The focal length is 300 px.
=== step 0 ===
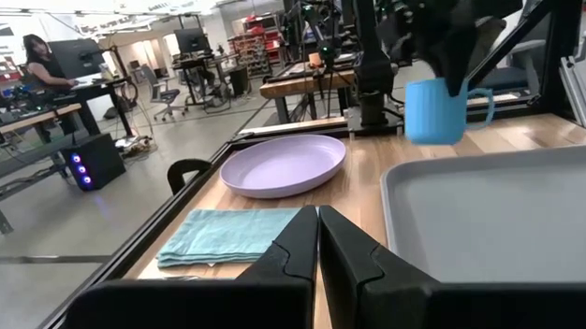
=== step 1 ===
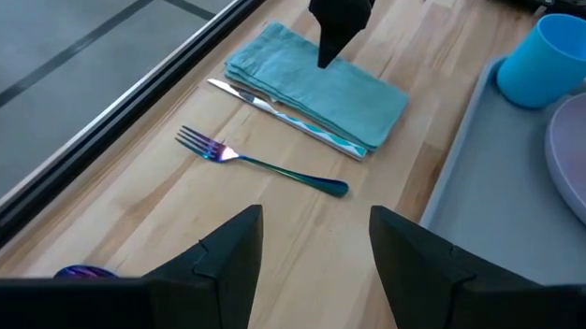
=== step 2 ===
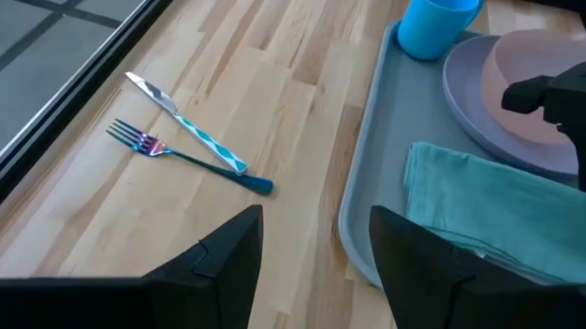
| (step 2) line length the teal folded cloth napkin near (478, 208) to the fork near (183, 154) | 355mm |
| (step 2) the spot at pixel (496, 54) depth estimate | 402mm |
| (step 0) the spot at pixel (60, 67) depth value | 3454mm |
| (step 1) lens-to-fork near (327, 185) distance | 345mm |
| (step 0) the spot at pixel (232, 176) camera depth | 627mm |
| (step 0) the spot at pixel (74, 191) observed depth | 3542mm |
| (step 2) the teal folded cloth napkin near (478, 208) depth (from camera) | 352mm |
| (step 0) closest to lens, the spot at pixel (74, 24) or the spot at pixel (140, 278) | the spot at pixel (140, 278) |
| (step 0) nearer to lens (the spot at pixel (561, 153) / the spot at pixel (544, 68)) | the spot at pixel (561, 153) |
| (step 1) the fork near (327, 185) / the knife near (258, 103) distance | 146mm |
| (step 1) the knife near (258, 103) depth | 402mm |
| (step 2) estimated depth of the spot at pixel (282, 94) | 429mm |
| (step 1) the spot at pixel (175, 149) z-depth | 358mm |
